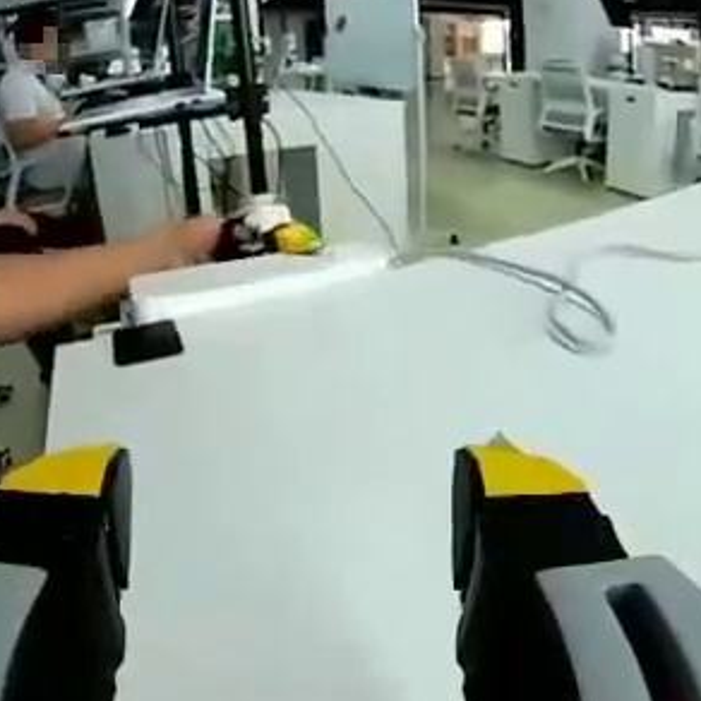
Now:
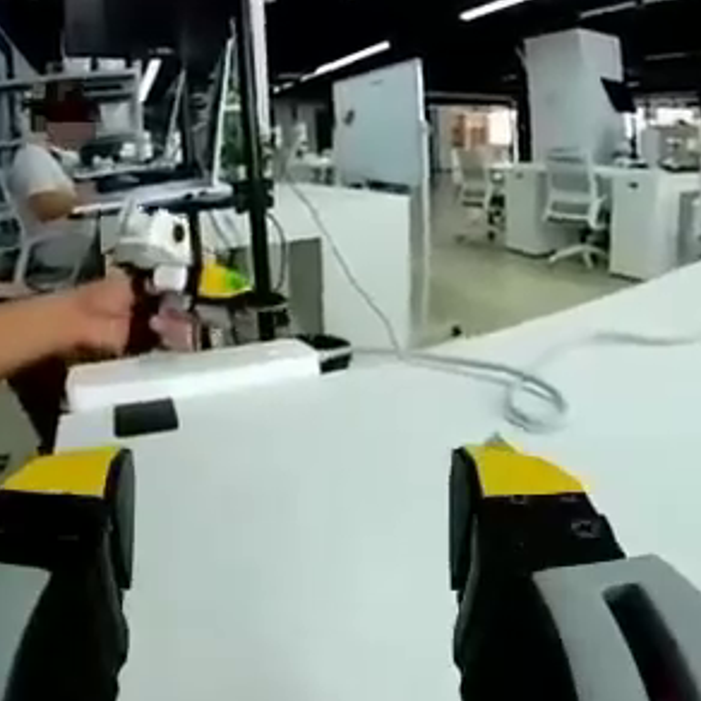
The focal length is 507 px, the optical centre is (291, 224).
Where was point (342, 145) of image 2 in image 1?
[333, 52]
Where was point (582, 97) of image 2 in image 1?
[576, 10]
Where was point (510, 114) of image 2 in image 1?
[503, 23]
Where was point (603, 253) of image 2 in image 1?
[599, 166]
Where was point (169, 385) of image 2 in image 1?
[169, 305]
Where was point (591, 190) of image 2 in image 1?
[587, 102]
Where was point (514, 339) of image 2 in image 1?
[526, 250]
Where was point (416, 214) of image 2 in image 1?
[411, 121]
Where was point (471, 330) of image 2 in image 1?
[469, 239]
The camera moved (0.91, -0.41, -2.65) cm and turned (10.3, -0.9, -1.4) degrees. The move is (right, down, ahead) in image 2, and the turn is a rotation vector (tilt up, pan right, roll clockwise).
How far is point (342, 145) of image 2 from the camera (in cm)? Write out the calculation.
Match in image 1: (333, 52)
Lens distortion: too large to triangulate
Estimated depth ≈ 301.4 cm
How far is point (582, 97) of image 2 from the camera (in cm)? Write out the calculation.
Match in image 1: (576, 10)
Lens distortion: too large to triangulate
Estimated depth ≈ 462.0 cm
